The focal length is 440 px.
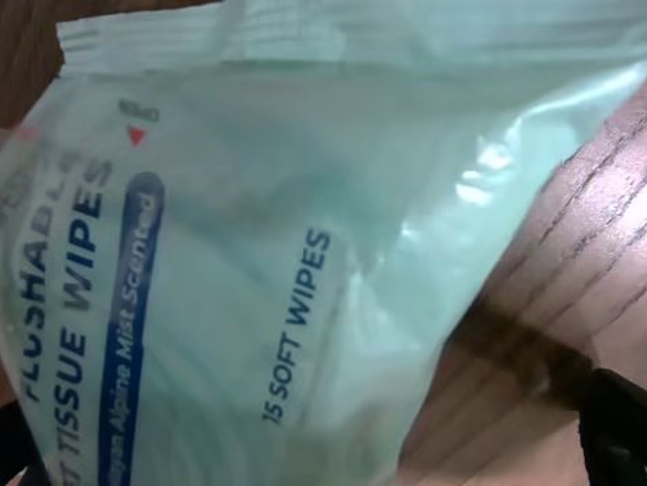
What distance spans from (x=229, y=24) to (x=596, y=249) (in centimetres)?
8.3

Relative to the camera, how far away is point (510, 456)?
105 mm

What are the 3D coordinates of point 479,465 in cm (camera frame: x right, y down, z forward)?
(3.7, 5.3, 10.6)

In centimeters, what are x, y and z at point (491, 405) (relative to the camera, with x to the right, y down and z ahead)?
(3.8, 3.7, 10.1)

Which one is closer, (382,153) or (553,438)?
(382,153)

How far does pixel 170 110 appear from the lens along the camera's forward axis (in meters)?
0.08

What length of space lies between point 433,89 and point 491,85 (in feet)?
0.03

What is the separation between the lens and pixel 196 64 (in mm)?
80

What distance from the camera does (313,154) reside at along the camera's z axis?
75 mm

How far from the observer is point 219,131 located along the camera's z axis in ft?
0.25

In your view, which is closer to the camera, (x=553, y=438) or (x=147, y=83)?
(x=147, y=83)

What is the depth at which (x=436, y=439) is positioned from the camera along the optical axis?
10.4 centimetres

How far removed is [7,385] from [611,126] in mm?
146

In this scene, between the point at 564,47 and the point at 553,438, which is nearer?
the point at 564,47

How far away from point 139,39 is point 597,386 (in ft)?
0.37

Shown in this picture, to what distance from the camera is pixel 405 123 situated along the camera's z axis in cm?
7.6

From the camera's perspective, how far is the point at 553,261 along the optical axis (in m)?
0.09

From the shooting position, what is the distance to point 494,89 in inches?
3.05

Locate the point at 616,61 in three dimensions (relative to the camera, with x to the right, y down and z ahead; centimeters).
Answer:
(5.1, -3.2, 7.8)
